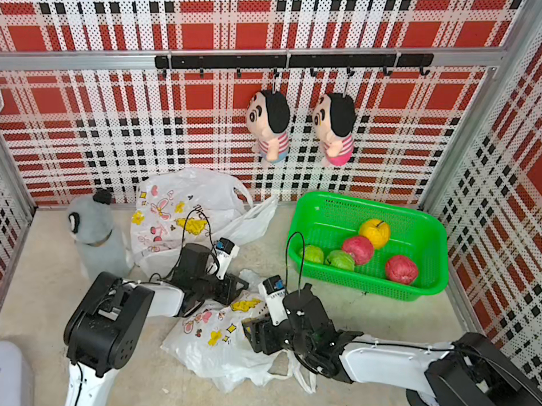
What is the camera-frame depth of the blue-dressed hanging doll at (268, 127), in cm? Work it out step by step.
True span: about 16.0 cm
Edges: (268, 91), (268, 163)
Span in the image = 163 - 91 = 72 px
Focal length: about 420 px
Distance from the camera = focal length * true span / span in the image = 420 * 16.0 / 72 = 93.3 cm
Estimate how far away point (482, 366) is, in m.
0.52
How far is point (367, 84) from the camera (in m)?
0.99
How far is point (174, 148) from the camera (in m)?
1.14
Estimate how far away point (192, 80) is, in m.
0.98
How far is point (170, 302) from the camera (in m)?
0.80
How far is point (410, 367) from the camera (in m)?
0.54
